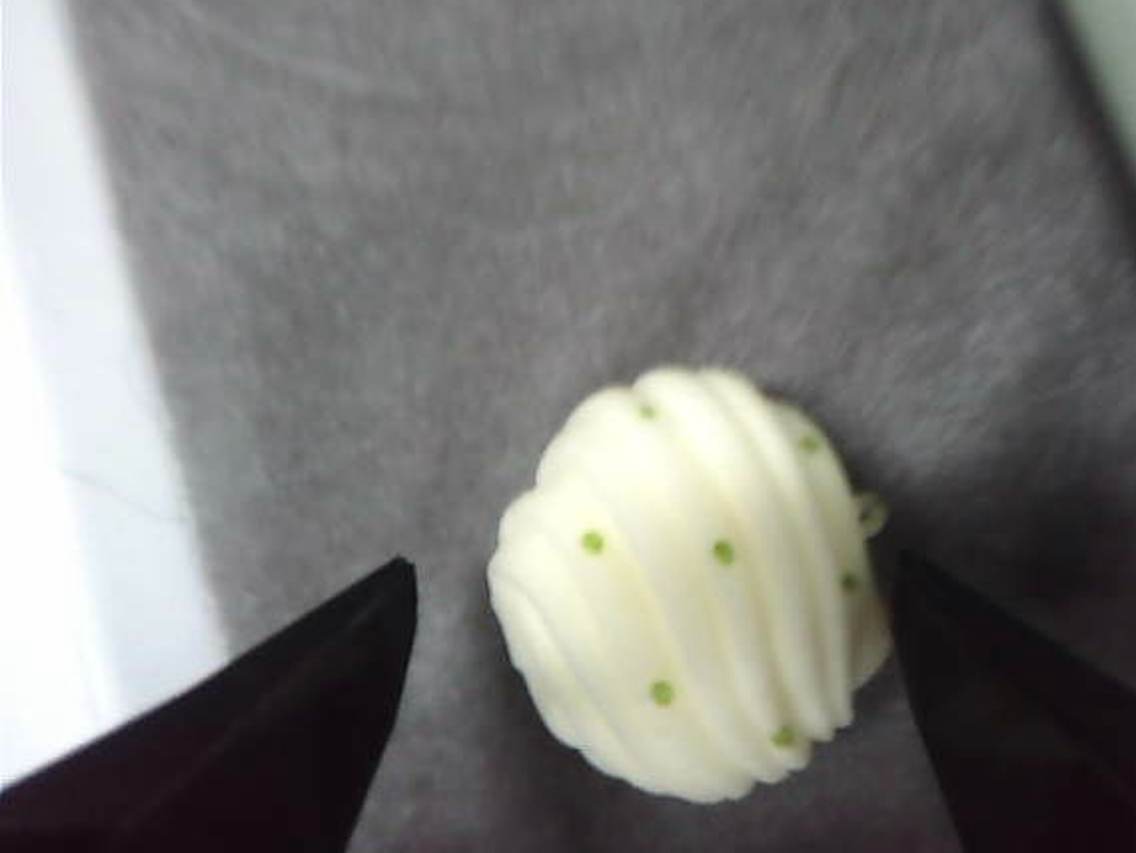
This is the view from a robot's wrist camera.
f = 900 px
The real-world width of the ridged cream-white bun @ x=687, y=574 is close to 50 mm.
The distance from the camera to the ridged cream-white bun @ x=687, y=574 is 110 mm.
